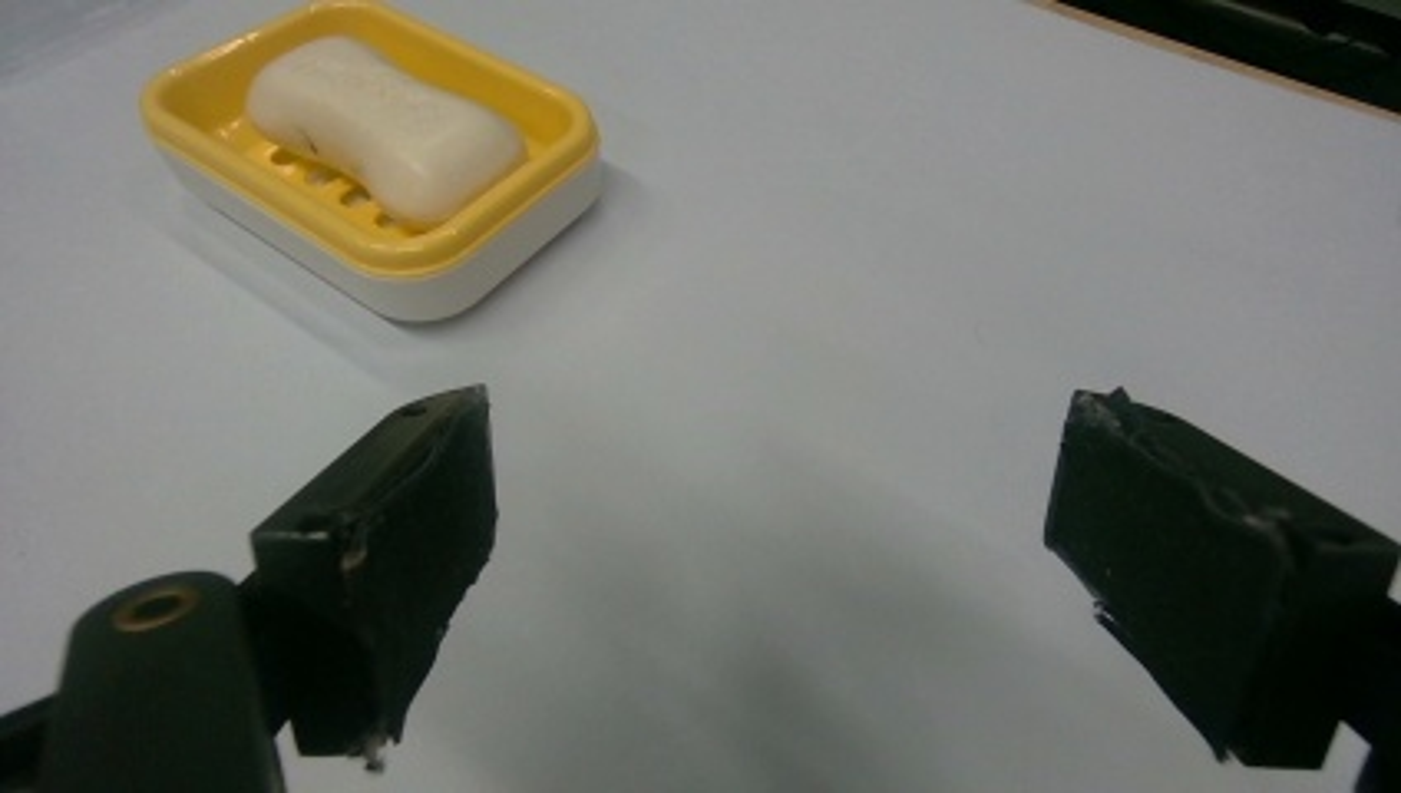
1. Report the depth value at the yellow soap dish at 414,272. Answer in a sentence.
The yellow soap dish at 414,272 lies at roughly 19.6 cm from the camera.
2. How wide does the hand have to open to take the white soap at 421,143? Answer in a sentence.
Width-wise, the white soap at 421,143 comes in at 3.8 cm.
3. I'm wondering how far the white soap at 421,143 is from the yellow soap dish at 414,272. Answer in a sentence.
The vector from the yellow soap dish at 414,272 to the white soap at 421,143 has a length of 4.4 cm.
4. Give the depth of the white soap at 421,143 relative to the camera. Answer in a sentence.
From where the picture was taken, the white soap at 421,143 is about 21.1 cm away.
